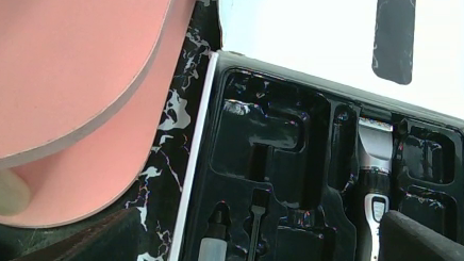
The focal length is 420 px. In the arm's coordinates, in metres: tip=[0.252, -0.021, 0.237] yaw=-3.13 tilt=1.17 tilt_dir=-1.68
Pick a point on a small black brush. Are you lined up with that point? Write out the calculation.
Small black brush: at (259, 200)
Spot straight below the gripper: (195, 254)
Gap right in the picture ≈ 0.050 m
Gap up in the picture ≈ 0.044 m
Picture right, in the arm's axes = (cos(yaw), sin(yaw)) = (cos(-3.13), sin(-3.13)) = (-1.000, -0.012)
Picture up, in the arm's axes = (-sin(yaw), cos(yaw)) = (0.012, -1.000)
Move = gap right × picture right + gap up × picture up = 0.050 × (-1.000, -0.012) + 0.044 × (0.012, -1.000) = (-0.049, -0.045) m
New position = tip + move = (0.252, -0.021) + (-0.049, -0.045) = (0.203, -0.066) m
Distance to move = √((-0.049)² + (-0.045)²) = 0.067 m
Lined up (within 0.02 m)? 0.067 ≥ 0.02, so no
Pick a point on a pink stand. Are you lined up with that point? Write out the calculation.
Pink stand: at (58, 6)
Spot straight below the gripper: (195, 254)
Gap right in the picture ≈ -0.086 m
Gap up in the picture ≈ 0.096 m
Picture right, in the arm's axes = (cos(yaw), sin(yaw)) = (cos(-3.13), sin(-3.13)) = (-1.000, -0.012)
Picture up, in the arm's axes = (-sin(yaw), cos(yaw)) = (0.012, -1.000)
Move = gap right × picture right + gap up × picture up = -0.086 × (-1.000, -0.012) + 0.096 × (0.012, -1.000) = (0.087, -0.095) m
New position = tip + move = (0.252, -0.021) + (0.087, -0.095) = (0.339, -0.116) m
Distance to move = √(0.087² + (-0.095)²) = 0.129 m
Lined up (within 0.02 m)? 0.129 ≥ 0.02, so no
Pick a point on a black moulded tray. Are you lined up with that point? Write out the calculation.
Black moulded tray: at (280, 136)
Spot straight below the gripper: (195, 254)
Gap right in the picture ≈ 0.081 m
Gap up in the picture ≈ 0.118 m
Picture right, in the arm's axes = (cos(yaw), sin(yaw)) = (cos(-3.13), sin(-3.13)) = (-1.000, -0.012)
Picture up, in the arm's axes = (-sin(yaw), cos(yaw)) = (0.012, -1.000)
Move = gap right × picture right + gap up × picture up = 0.081 × (-1.000, -0.012) + 0.118 × (0.012, -1.000) = (-0.080, -0.119) m
New position = tip + move = (0.252, -0.021) + (-0.080, -0.119) = (0.172, -0.140) m
Distance to move = √((-0.080)² + (-0.119)²) = 0.143 m
Lined up (within 0.02 m)? 0.143 ≥ 0.02, so no
